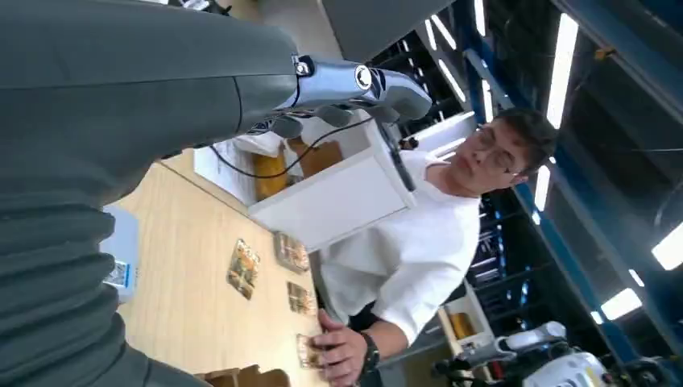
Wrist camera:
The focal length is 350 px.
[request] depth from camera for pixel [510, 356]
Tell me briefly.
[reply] Close to 1.71 m.
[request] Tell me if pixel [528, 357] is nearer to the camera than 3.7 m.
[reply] yep
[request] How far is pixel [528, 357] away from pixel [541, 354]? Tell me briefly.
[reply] ~0.08 m
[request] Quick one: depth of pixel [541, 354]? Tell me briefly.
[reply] Somewhere near 1.66 m.
